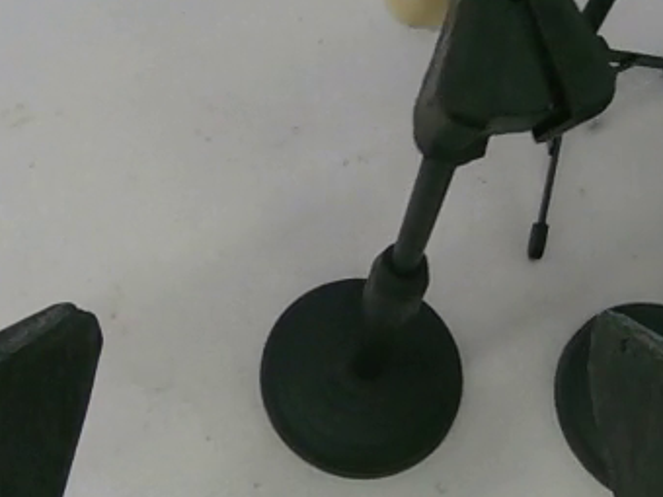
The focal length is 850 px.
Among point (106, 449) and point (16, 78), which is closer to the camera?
point (106, 449)

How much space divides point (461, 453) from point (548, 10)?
319mm

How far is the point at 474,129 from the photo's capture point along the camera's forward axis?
18.3cm

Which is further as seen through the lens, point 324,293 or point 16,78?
point 16,78

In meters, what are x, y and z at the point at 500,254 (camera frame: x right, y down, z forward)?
(0.103, 0.003, 0.509)

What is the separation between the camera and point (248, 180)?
1.690ft

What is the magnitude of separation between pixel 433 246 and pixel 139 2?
257 mm

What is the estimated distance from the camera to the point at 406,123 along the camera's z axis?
54.3cm

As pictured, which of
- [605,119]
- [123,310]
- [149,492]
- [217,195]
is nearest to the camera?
[149,492]

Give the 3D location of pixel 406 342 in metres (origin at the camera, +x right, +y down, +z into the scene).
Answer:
(0.042, 0.051, 0.464)

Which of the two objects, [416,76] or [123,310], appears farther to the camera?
[416,76]

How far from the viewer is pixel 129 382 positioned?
1.497 ft

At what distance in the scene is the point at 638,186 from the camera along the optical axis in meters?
0.54

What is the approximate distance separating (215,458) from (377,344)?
0.362 ft

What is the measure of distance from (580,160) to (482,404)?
0.591 ft

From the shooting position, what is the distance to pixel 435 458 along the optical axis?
0.45 m

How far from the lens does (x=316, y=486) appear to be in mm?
441

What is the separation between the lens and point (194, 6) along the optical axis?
0.57 metres

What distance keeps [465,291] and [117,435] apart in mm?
209

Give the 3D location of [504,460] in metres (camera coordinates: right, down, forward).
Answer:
(0.094, 0.115, 0.454)

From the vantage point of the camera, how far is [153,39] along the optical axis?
21.80 inches

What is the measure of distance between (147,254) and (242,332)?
73mm

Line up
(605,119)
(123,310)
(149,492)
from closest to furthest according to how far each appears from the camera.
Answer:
(149,492), (123,310), (605,119)
